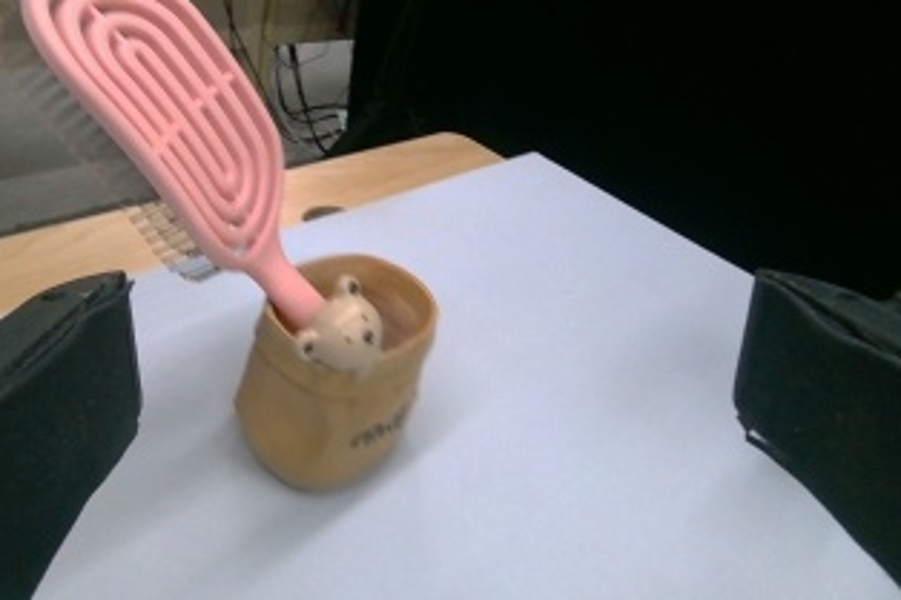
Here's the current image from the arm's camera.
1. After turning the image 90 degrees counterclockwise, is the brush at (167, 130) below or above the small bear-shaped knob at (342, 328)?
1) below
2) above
1
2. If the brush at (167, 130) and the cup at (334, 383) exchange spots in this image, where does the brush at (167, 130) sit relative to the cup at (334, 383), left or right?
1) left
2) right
2
